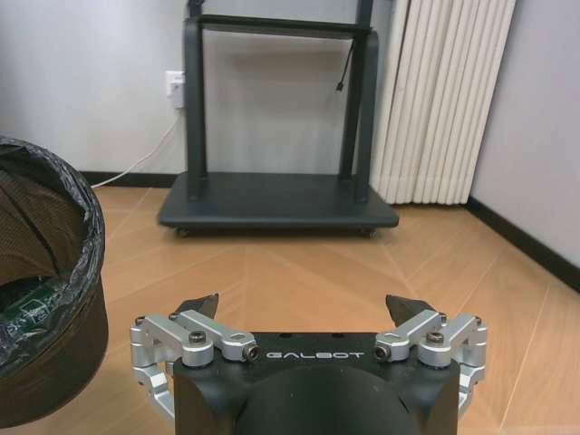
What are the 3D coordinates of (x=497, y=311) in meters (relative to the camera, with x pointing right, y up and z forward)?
(0.482, -0.209, 0.803)

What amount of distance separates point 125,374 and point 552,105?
123.5cm

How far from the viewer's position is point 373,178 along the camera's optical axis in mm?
1284

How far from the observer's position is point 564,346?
71.3 centimetres

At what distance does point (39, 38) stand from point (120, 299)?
989 mm

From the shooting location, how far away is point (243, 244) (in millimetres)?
1029

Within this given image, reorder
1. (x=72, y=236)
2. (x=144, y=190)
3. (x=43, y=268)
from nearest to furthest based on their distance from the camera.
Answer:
(x=72, y=236), (x=43, y=268), (x=144, y=190)

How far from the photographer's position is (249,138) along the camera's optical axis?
4.431 feet

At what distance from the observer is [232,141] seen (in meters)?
1.350

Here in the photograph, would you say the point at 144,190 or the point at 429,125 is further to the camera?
the point at 144,190

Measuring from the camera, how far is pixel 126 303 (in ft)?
2.483

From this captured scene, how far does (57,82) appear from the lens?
1228 mm

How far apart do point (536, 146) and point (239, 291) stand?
3.142 feet

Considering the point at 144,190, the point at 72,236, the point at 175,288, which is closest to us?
the point at 72,236

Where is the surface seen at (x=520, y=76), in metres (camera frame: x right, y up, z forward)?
(0.733, 0.449, 1.102)

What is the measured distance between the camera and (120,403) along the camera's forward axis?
538mm

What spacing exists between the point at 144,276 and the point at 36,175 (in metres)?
0.566

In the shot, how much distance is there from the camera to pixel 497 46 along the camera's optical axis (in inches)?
44.45

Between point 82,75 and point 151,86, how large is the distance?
234mm

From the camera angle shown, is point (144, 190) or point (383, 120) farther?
point (144, 190)

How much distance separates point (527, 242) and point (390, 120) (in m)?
0.574

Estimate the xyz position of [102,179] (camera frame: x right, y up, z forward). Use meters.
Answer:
(-0.713, 0.155, 1.372)
